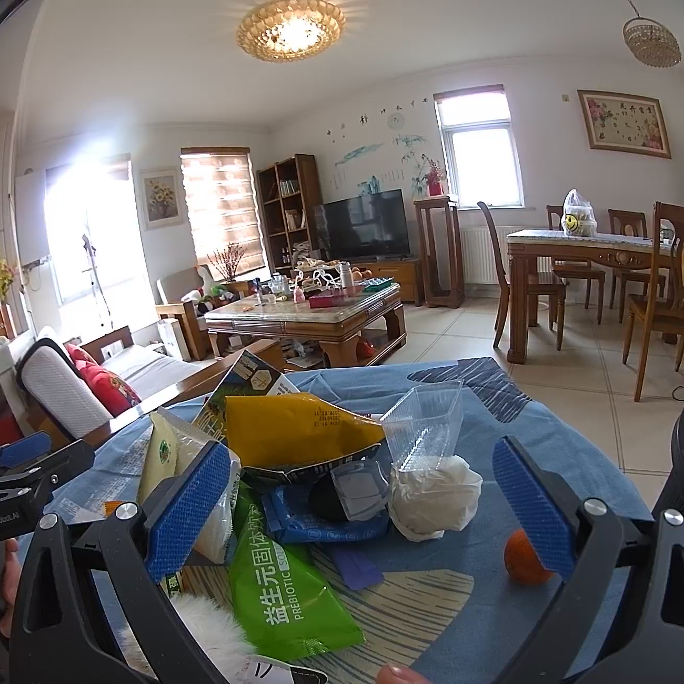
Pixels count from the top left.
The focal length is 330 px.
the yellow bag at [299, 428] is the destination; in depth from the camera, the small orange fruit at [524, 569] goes farther
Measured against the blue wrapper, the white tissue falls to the right in the image.
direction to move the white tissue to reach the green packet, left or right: left
